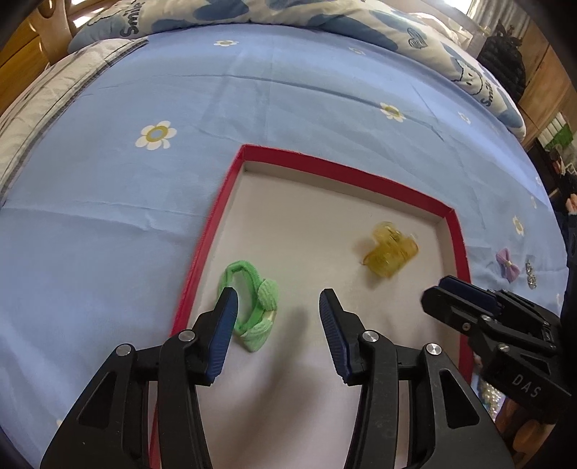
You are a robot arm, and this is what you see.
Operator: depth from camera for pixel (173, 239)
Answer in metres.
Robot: 0.147
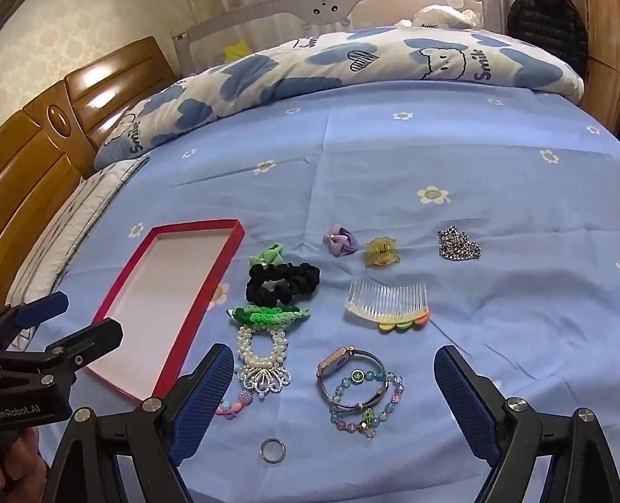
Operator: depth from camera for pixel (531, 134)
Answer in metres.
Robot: 0.440
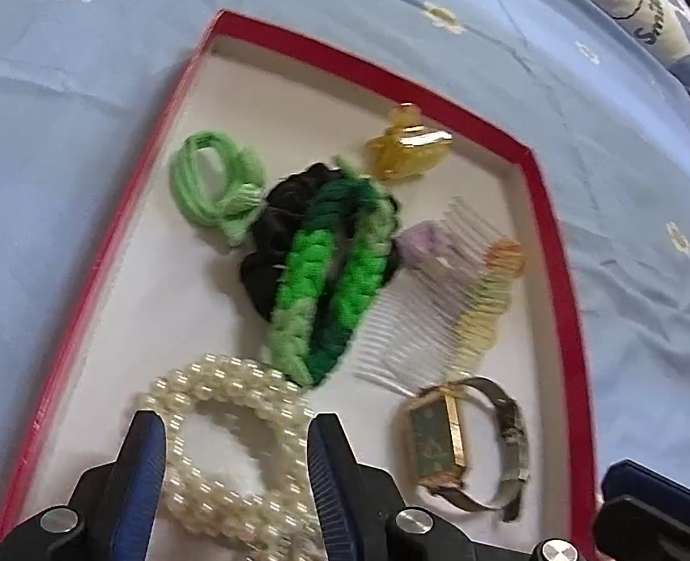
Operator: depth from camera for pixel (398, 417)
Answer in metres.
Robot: 0.189
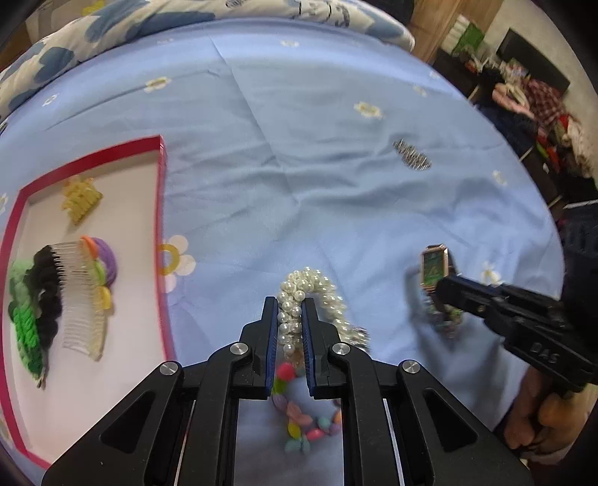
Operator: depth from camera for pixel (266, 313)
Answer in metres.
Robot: 0.107
